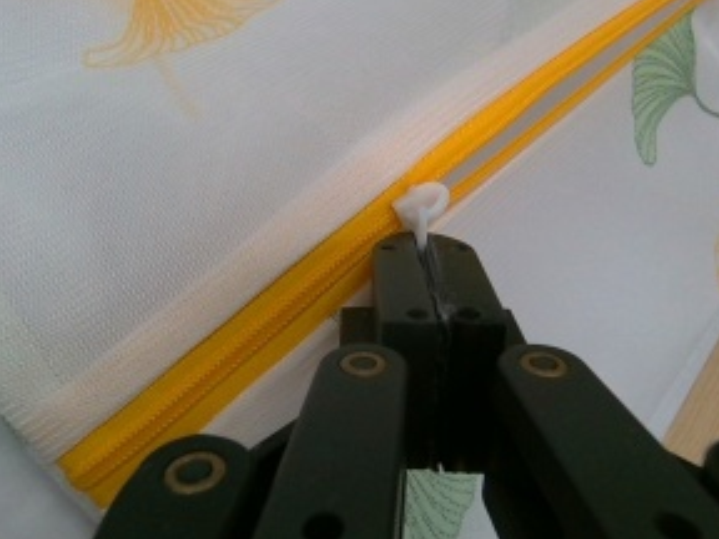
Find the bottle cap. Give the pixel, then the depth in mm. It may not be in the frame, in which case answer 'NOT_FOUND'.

NOT_FOUND

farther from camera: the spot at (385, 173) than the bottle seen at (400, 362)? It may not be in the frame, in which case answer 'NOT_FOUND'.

NOT_FOUND

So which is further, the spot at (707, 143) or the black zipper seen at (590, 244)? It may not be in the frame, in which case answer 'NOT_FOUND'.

NOT_FOUND

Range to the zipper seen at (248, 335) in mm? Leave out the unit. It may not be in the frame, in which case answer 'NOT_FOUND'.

102

